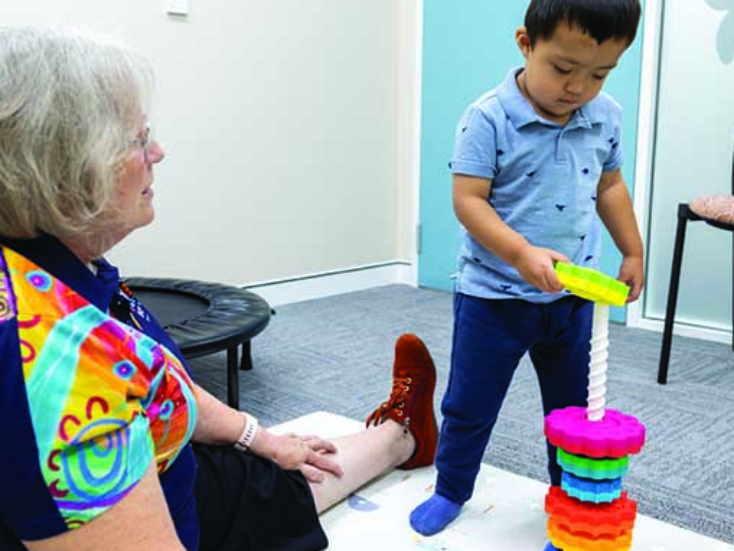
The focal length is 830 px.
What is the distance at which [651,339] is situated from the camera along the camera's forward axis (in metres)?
2.97

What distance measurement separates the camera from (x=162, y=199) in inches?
117

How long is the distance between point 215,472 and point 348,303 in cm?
231

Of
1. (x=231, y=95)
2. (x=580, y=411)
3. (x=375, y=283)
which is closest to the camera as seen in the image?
(x=580, y=411)

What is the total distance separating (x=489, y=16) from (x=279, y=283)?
138 cm

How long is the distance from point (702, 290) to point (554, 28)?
191 centimetres

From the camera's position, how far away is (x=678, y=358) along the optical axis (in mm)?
2732

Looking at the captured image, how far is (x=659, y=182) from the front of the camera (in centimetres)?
305

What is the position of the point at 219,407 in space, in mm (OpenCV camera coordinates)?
(-236, 212, 1306)

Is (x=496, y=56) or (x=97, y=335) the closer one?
(x=97, y=335)

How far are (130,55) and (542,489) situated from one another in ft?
3.91

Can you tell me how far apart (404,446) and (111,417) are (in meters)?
1.00

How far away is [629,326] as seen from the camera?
3154 millimetres

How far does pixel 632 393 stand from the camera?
7.74 ft

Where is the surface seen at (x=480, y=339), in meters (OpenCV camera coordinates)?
(0.19, 0.11, 1.43)

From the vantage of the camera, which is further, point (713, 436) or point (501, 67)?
point (501, 67)

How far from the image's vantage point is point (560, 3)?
130 cm

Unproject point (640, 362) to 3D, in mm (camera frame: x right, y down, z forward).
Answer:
(851, 274, 2674)

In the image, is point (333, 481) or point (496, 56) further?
point (496, 56)

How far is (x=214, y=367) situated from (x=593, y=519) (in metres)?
1.54

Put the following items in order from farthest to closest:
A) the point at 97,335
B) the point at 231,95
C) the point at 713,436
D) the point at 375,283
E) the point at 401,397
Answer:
the point at 375,283 → the point at 231,95 → the point at 713,436 → the point at 401,397 → the point at 97,335

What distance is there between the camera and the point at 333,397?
2.28 m

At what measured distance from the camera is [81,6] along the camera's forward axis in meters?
2.69
